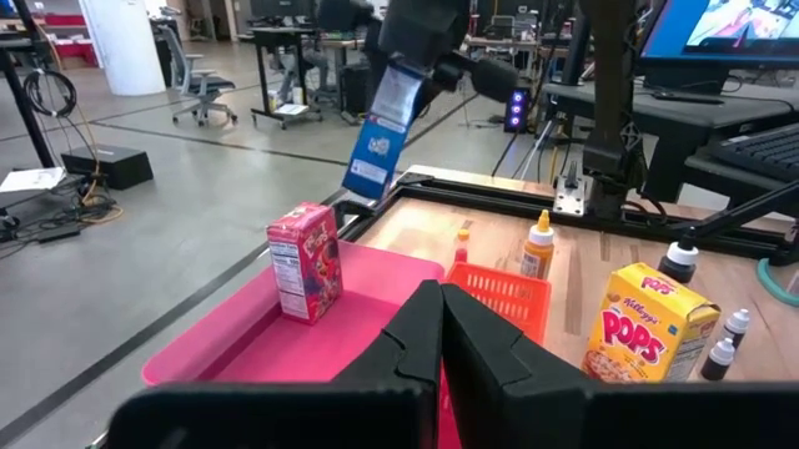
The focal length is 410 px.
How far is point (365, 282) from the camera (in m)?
0.51
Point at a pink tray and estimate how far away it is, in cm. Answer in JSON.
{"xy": [245, 344], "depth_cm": 42.7}
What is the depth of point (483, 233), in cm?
66.9
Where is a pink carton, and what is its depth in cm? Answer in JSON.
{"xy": [303, 238], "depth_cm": 41.5}
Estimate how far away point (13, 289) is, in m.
1.85
